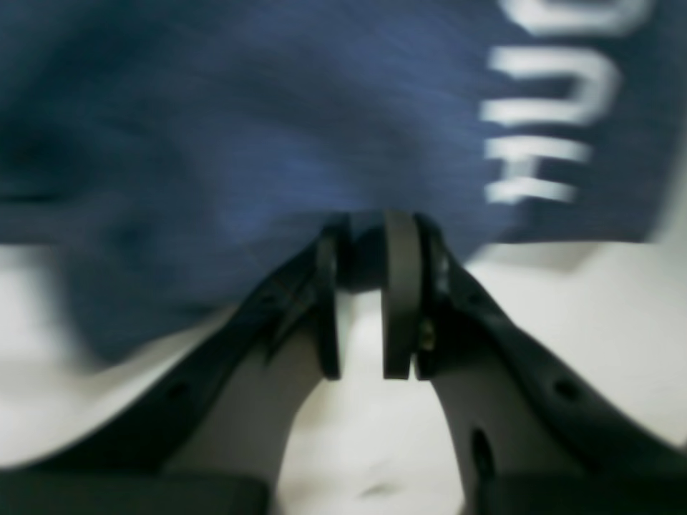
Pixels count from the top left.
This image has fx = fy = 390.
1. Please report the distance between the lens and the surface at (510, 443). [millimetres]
Somewhere near 63 millimetres.
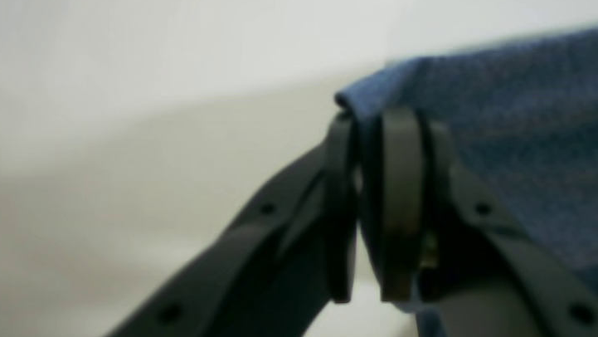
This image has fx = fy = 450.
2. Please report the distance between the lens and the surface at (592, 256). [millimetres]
Somewhere near 160 millimetres.
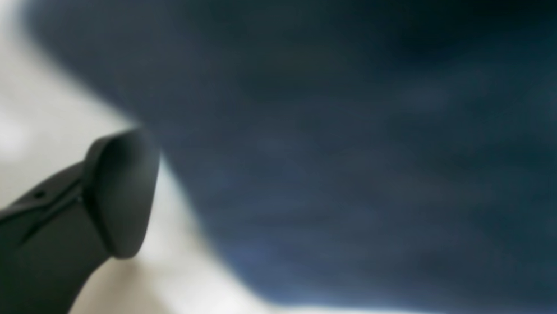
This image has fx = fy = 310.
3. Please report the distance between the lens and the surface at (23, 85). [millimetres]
Somewhere near 106 millimetres.
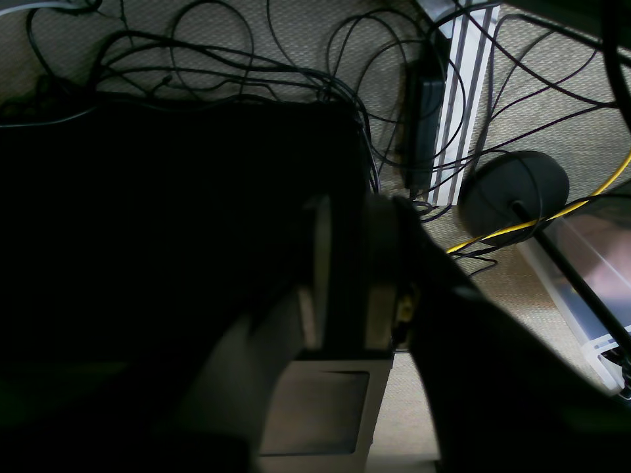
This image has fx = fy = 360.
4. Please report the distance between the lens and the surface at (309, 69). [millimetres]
Somewhere near 601 millimetres.
